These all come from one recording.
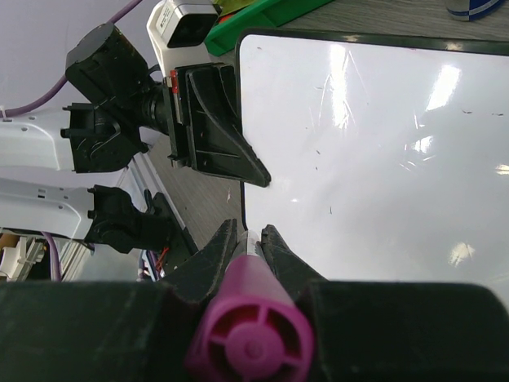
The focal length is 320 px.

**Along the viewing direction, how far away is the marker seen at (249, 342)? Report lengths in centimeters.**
Close to 4.8 cm.

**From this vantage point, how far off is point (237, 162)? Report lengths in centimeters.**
About 30.1 cm from the camera.

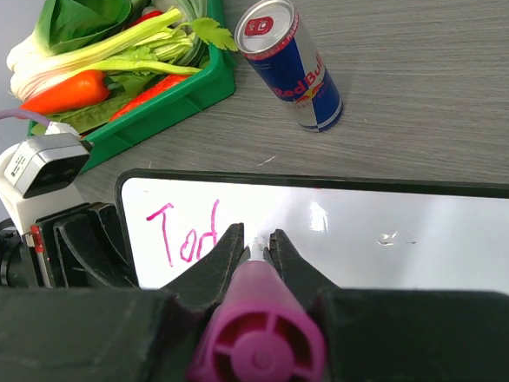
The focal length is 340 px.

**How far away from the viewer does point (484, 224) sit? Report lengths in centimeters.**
The camera is 14.8 cm from point (484, 224).

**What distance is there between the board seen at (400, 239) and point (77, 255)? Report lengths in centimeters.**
Looks like 21.6 cm.

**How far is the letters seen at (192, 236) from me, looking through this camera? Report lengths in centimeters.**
Roughly 22.4 cm from the viewpoint.

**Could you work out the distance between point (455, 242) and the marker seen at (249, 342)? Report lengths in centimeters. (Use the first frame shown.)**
Close to 18.3 cm.

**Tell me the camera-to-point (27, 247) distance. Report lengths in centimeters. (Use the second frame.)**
The depth is 24.1 cm.

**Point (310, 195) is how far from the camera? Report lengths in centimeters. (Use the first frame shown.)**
Roughly 26.8 cm from the viewpoint.

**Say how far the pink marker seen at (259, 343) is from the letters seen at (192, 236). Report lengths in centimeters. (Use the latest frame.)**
It's about 18.2 cm.

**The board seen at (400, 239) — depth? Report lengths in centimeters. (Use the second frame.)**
Its depth is about 16.6 cm.

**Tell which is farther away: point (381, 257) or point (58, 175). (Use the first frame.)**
The farther one is point (58, 175).

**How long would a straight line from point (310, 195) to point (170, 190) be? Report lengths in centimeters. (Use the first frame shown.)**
40.9 cm

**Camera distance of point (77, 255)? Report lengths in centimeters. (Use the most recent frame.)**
It's roughly 24.4 cm from the lens.

